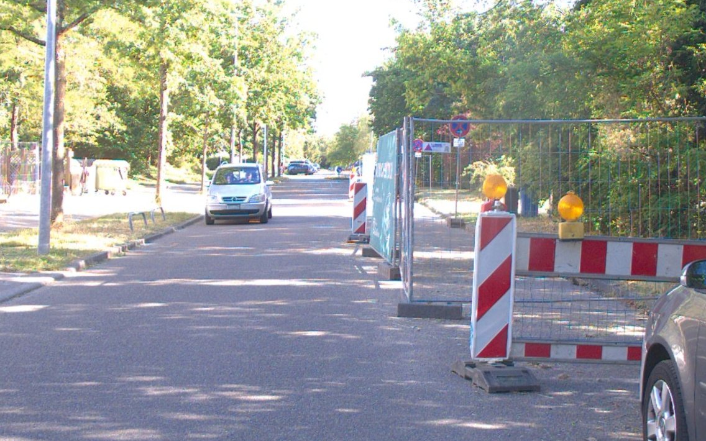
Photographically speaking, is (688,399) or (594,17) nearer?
(688,399)

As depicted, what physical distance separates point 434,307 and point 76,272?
6.63 metres

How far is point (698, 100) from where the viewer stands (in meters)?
15.9

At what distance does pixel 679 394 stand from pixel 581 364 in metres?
2.90

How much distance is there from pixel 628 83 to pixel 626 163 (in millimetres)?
1319

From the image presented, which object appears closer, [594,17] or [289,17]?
[594,17]

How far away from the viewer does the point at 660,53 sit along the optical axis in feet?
47.1

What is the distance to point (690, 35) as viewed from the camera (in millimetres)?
15690

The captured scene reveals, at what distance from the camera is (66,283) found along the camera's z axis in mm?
13619

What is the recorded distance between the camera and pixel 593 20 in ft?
59.3

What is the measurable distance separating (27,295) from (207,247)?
7.04 metres

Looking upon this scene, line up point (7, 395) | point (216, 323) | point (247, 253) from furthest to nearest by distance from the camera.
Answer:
point (247, 253) → point (216, 323) → point (7, 395)

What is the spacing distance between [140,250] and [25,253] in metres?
2.58

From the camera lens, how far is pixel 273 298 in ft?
38.2

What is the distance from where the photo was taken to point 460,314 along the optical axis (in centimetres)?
1045

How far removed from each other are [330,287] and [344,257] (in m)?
4.35

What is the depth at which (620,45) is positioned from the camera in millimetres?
16191

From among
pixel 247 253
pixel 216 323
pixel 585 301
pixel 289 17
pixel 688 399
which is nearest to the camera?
pixel 688 399

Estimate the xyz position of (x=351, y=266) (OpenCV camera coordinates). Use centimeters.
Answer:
(-2, 68, 1551)

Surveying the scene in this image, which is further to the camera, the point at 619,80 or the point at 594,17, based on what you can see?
the point at 594,17

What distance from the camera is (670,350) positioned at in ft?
17.1

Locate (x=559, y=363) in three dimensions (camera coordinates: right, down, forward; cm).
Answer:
(163, 108, 794)

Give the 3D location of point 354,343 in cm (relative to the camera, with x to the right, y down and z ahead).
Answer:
(1, 101, 873)
